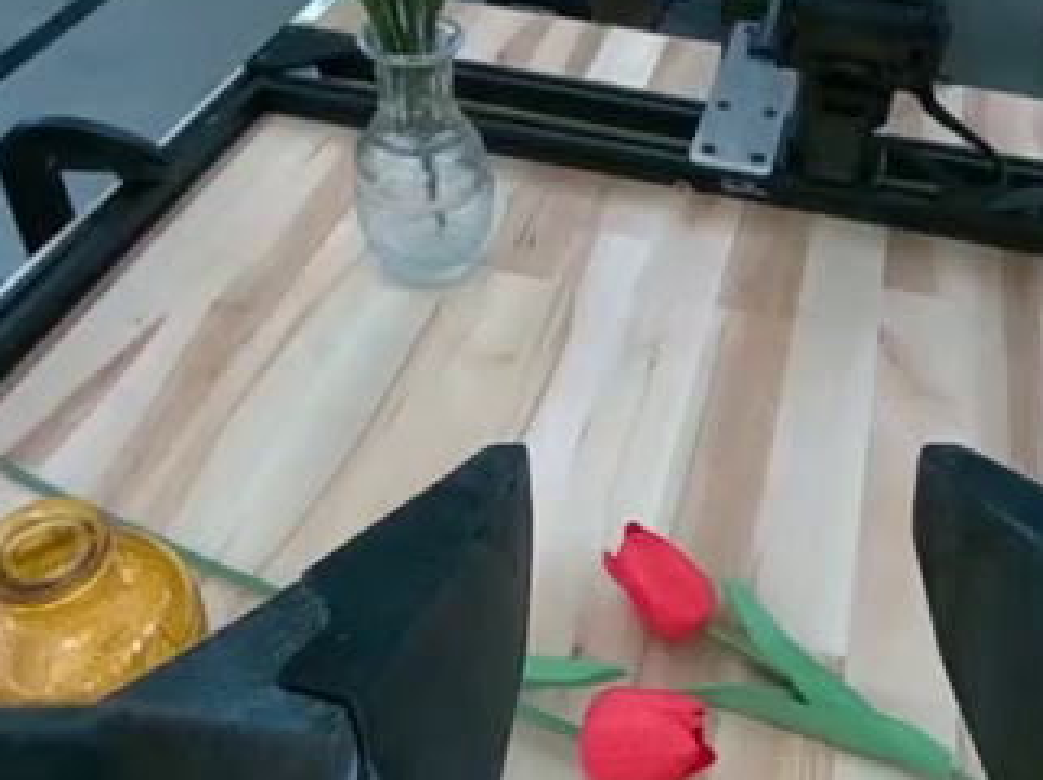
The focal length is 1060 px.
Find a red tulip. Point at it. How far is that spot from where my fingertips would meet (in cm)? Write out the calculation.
Where the fingertips would meet: pixel (725, 500), depth ≈ 11.0 cm
Red tulip: pixel (641, 729), depth ≈ 35.4 cm
Forward = object depth − fingertip depth = 35.4 − 11.0 = 24.4 cm
Right of the fingertips ≈ -0.6 cm
Down from the fingertips ≈ 12.0 cm
Distance = √(forward² + right² + down²) = √(24.4² + (-0.6)² + 12.0²) = 27.2 cm
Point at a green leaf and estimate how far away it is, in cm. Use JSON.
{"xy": [599, 674], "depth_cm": 39.6}
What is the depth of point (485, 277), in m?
0.577
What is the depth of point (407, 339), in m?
0.536
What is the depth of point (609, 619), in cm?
42.3
